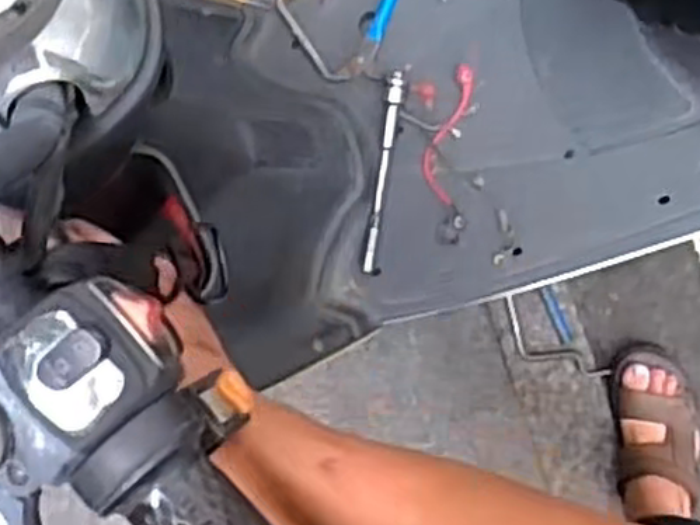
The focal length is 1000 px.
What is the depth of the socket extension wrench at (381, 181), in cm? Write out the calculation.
Edges: (399, 69), (368, 274)
True size across the view ≈ 21.0 cm
Size in the image = √((399 - 368)² + (274 - 69)²) = 207 px
Depth = focal length × true size / size in the image = 1000 × 21.0 / 207 = 101.4 cm
